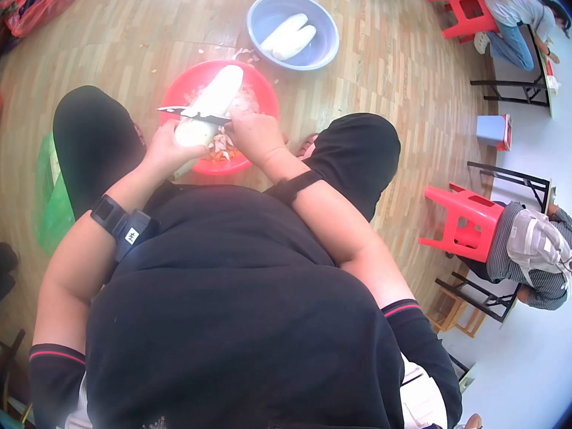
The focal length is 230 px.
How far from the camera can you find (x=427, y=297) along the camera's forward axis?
1.497m

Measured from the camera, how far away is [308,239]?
0.298 metres

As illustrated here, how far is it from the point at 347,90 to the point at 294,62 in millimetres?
231

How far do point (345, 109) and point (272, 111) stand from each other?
0.338 m

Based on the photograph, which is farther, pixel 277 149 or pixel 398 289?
pixel 277 149

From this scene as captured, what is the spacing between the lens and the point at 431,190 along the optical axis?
3.437 feet

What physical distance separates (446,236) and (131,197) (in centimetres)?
132.9

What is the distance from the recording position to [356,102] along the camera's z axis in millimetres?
797

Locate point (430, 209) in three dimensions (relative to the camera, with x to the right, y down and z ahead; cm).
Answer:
(85.7, -2.5, 117.0)

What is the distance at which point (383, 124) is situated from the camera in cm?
37.0

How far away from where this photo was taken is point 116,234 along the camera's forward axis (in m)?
0.219

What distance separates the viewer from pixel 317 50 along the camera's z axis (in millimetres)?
632

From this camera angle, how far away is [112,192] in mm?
225

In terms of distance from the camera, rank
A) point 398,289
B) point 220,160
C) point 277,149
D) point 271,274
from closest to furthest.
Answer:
point 271,274, point 398,289, point 277,149, point 220,160

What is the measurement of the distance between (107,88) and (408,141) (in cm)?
124.6

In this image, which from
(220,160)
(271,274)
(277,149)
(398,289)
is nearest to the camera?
(271,274)

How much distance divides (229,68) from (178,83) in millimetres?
203

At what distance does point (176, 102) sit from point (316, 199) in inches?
18.89

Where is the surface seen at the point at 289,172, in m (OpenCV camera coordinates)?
(0.005, -0.062, 0.334)

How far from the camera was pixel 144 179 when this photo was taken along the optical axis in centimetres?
25.2

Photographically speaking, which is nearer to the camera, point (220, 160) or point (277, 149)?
point (277, 149)

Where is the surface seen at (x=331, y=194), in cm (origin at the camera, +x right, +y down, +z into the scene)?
(6.5, -2.8, 32.4)
